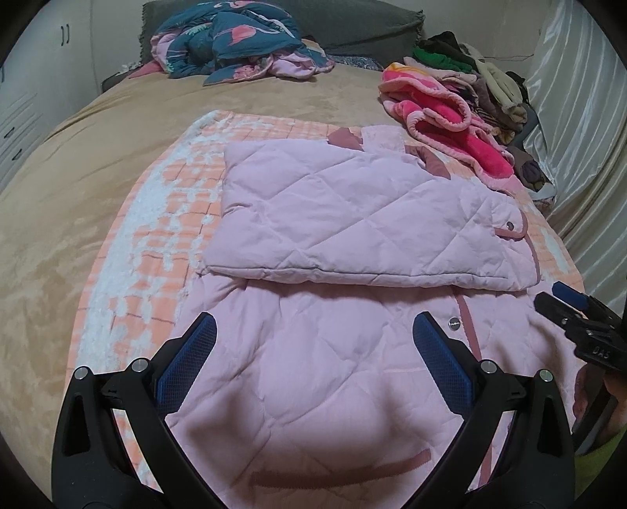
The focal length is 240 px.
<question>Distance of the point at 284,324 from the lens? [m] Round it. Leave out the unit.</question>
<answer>0.19</answer>
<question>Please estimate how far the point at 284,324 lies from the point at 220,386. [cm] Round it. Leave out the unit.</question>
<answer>7</answer>
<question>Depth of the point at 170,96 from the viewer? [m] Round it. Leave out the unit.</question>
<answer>0.62</answer>
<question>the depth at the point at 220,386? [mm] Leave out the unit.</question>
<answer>145</answer>
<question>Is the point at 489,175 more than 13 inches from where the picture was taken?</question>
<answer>yep</answer>
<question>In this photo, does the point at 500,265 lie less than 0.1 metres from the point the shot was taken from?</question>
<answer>nope</answer>
